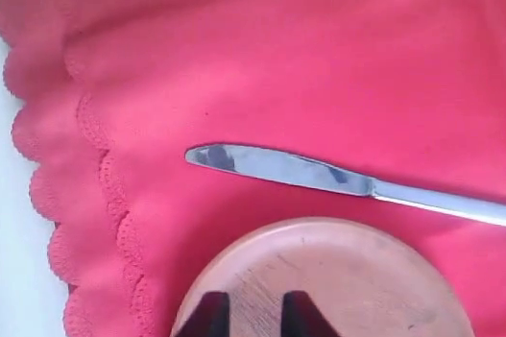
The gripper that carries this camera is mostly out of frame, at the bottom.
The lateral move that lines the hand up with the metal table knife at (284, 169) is 1.7 cm to the right.
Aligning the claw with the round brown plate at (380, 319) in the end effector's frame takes 6.0 cm to the right and 6.2 cm down.
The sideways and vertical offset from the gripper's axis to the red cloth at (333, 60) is 4.6 cm to the right and 5.1 cm up.
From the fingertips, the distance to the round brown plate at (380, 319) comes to 12.5 cm.
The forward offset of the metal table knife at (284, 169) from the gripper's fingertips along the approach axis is 14.4 cm.
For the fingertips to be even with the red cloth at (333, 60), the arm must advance 17.6 cm.
